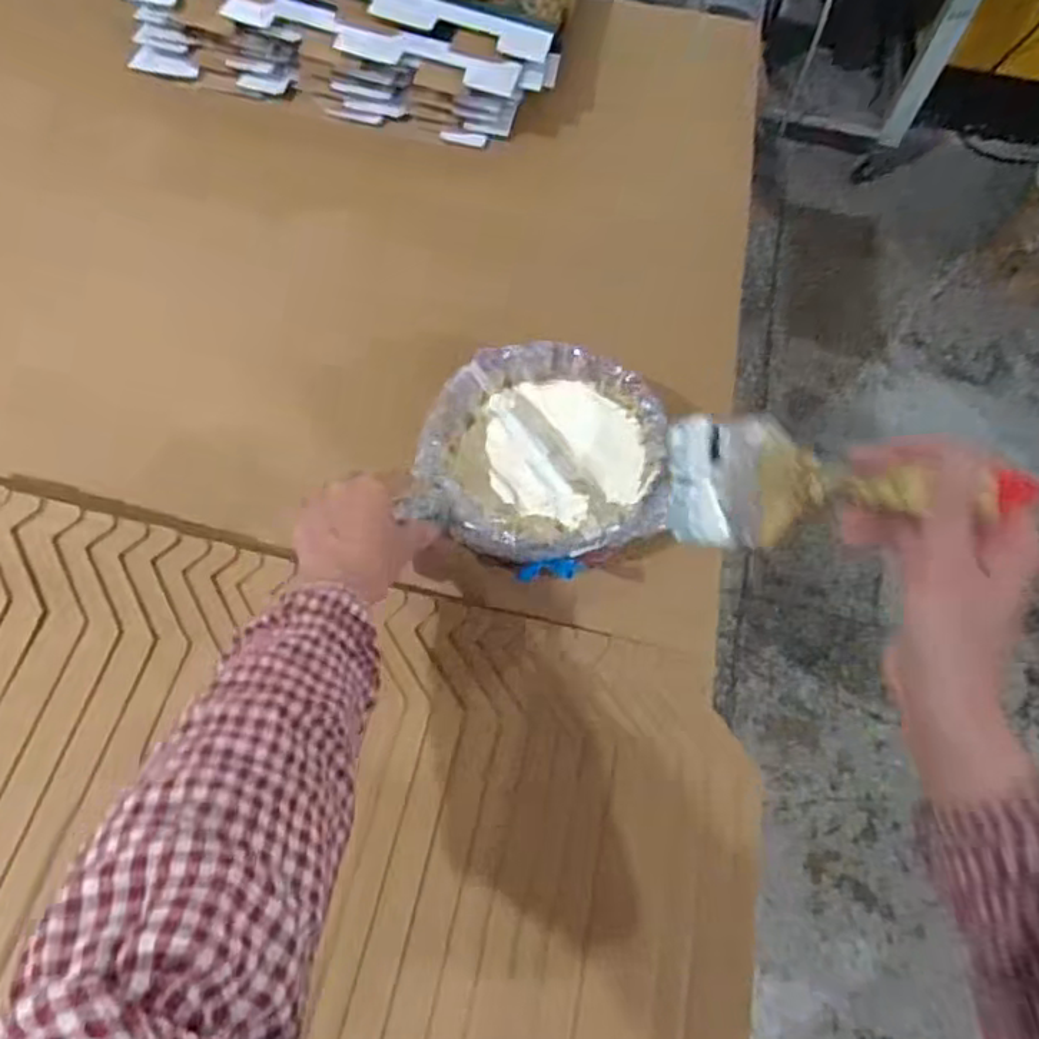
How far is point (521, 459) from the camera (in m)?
0.641
